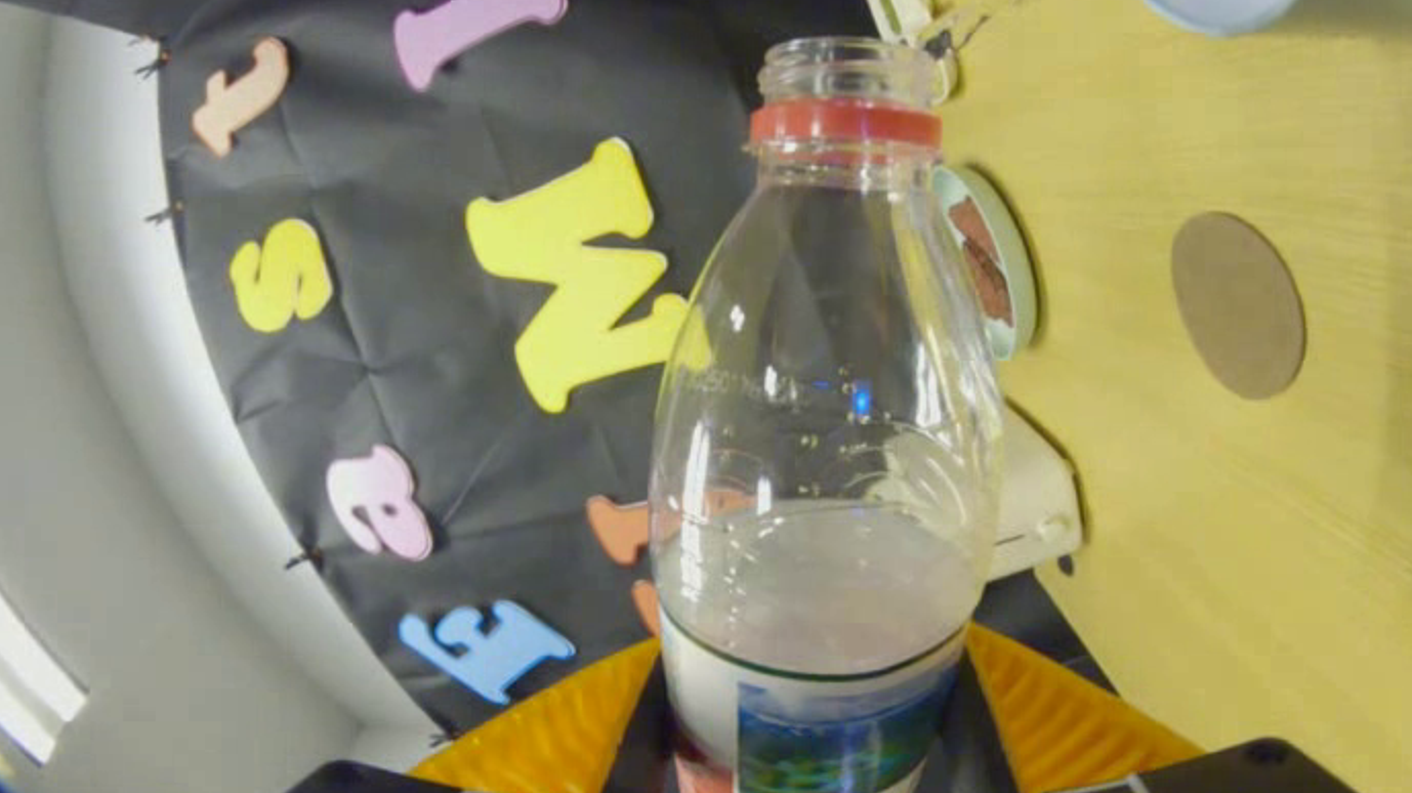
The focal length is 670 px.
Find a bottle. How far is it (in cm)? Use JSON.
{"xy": [828, 419], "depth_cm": 8.8}
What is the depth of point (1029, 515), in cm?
53.9
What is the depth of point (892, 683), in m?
0.095
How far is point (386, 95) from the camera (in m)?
0.739
